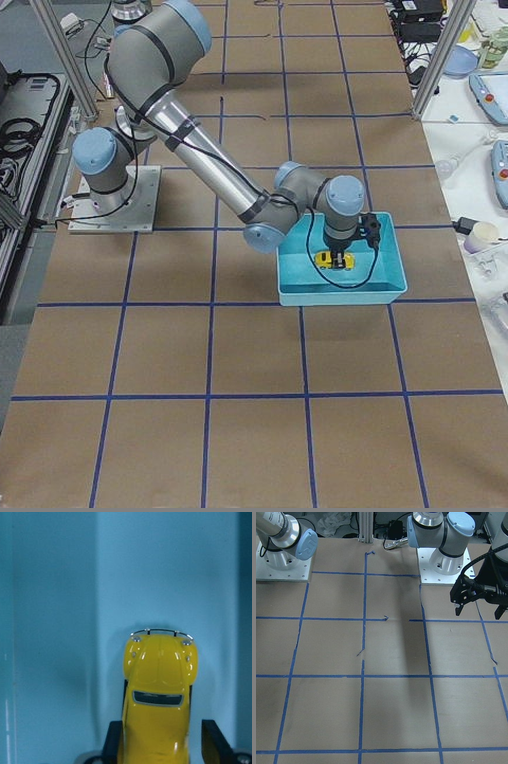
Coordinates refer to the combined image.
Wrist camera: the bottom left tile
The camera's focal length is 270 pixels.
### Horizontal and vertical move so the jaws point at the car seen at (158, 696)? Round it.
Left: 0cm; up: 3cm

### What distance separates the car seen at (158, 696) from the camera? Round it.
Approx. 15cm

